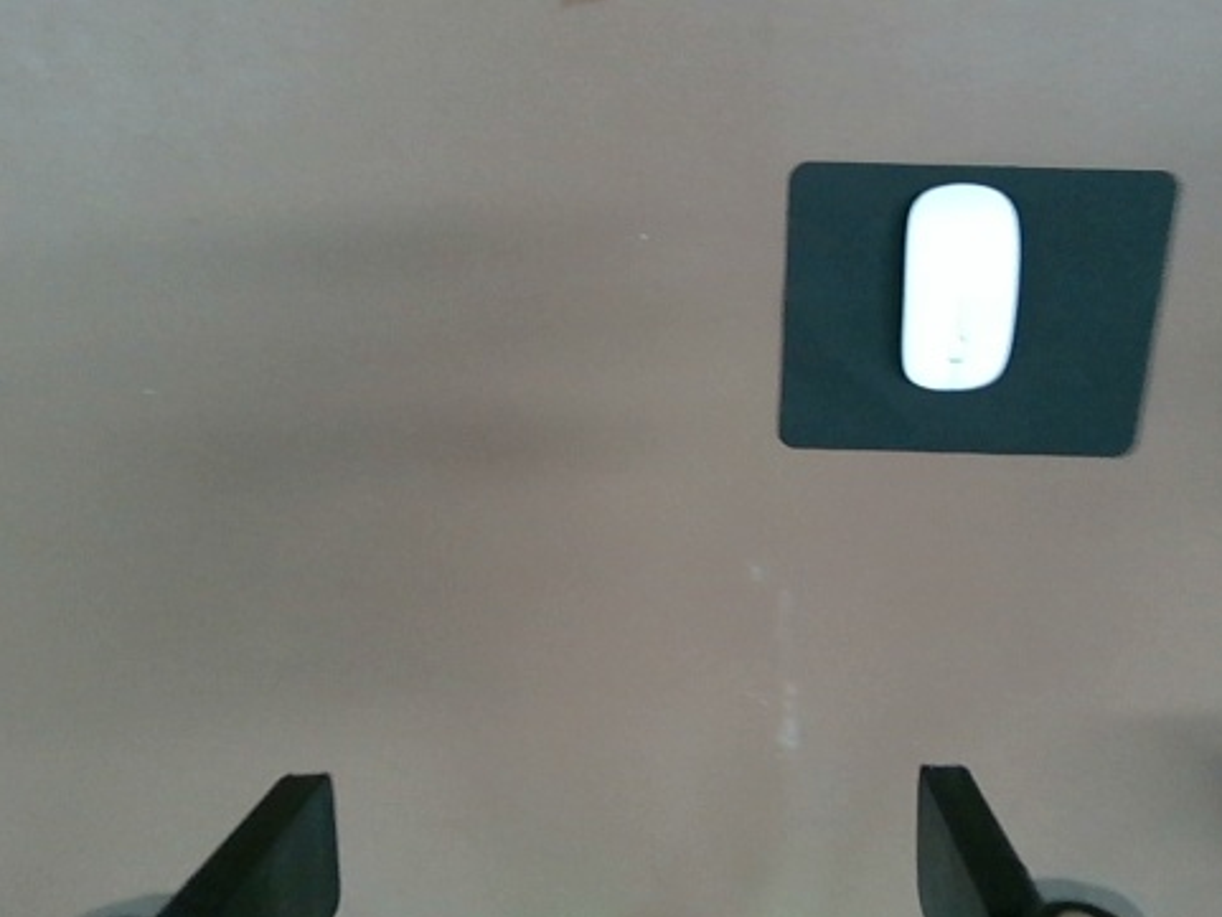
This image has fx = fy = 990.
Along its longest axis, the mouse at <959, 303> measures 0.113 m.
